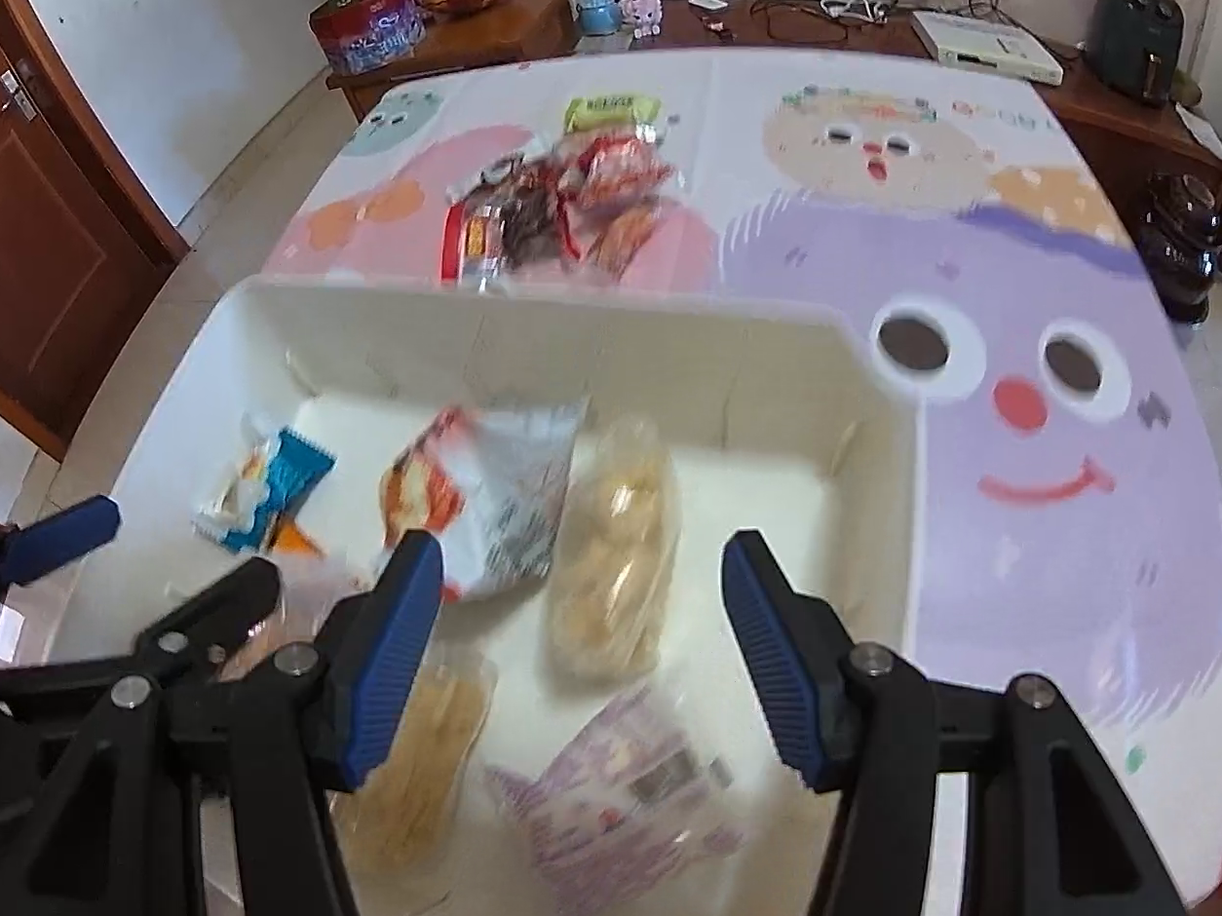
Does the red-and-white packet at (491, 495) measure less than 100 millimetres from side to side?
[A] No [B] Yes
B
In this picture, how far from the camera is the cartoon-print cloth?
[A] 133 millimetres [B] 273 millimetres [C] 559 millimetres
B
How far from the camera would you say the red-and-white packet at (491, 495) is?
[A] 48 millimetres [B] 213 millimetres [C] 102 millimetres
B
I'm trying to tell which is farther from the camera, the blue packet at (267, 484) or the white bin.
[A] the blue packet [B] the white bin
A
